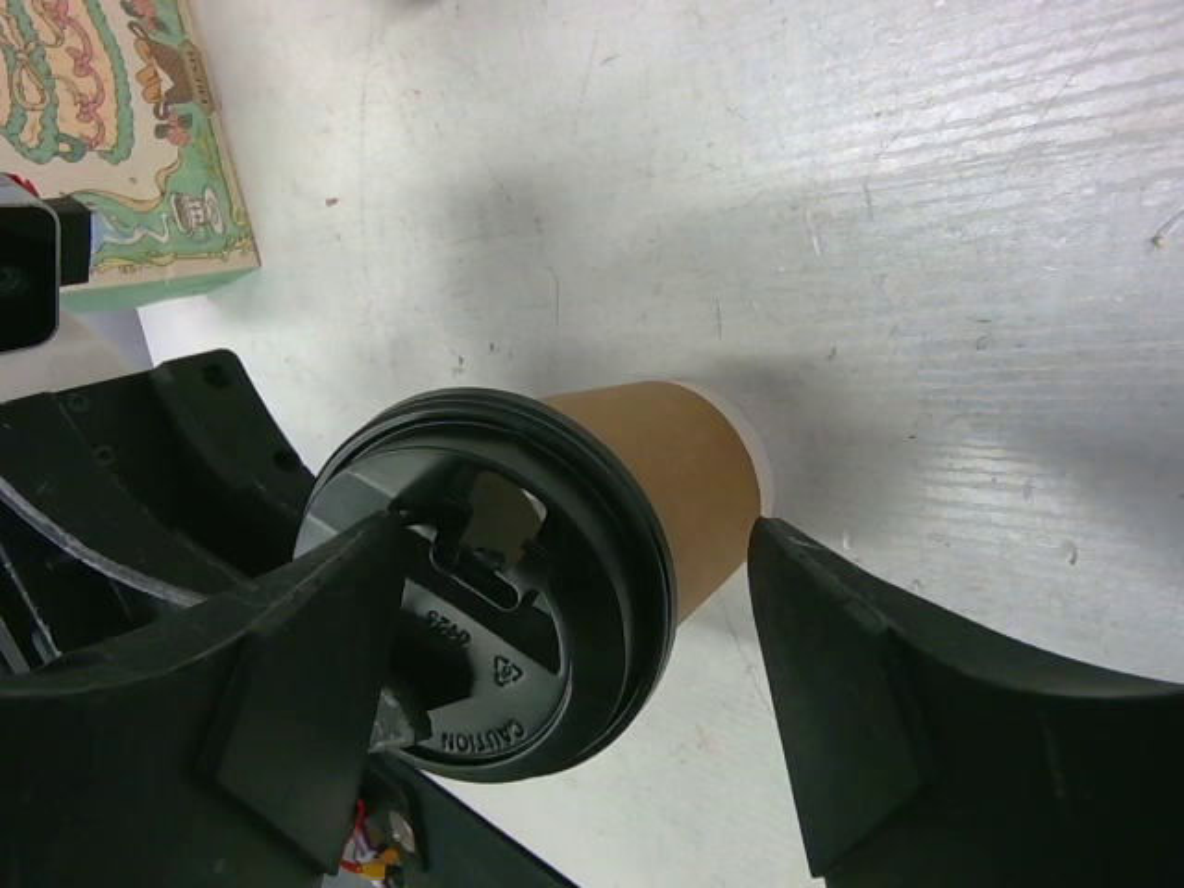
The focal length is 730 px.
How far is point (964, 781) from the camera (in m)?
0.066
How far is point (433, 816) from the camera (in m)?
0.469
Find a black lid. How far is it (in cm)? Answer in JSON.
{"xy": [561, 629], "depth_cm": 13.7}
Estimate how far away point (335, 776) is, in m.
0.110
